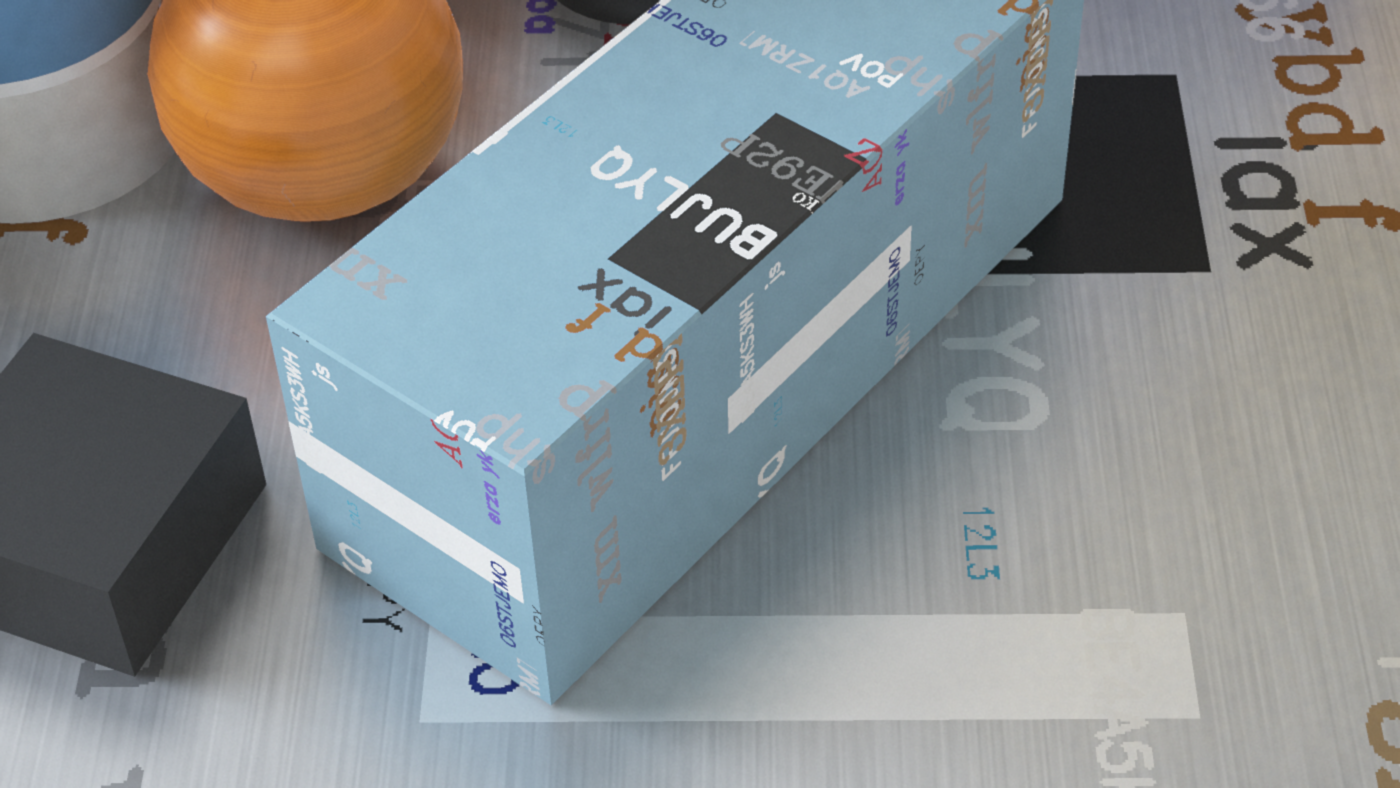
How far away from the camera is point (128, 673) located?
52.9 centimetres

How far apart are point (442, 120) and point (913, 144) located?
12.3 centimetres

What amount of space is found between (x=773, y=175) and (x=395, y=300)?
0.269ft

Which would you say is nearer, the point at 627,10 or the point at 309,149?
the point at 309,149

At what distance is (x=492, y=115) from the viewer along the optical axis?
645 millimetres

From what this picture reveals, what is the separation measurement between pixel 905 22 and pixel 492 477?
0.148 metres

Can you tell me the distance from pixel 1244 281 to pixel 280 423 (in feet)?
0.743

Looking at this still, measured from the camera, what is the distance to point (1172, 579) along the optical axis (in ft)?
1.770

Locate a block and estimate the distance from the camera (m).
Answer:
[113, 497], 0.525 m

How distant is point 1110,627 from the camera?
531 millimetres

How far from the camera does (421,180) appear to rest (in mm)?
629

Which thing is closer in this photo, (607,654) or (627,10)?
(607,654)

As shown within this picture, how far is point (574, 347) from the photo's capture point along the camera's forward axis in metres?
0.488

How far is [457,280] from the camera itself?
50.1 centimetres

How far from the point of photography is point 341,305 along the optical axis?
49.7cm

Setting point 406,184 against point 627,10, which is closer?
point 406,184

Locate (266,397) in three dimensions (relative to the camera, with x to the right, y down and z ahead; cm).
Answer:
(-9.9, 0.1, 58.1)

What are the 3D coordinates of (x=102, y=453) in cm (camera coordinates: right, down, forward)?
(-12.5, 1.2, 53.3)
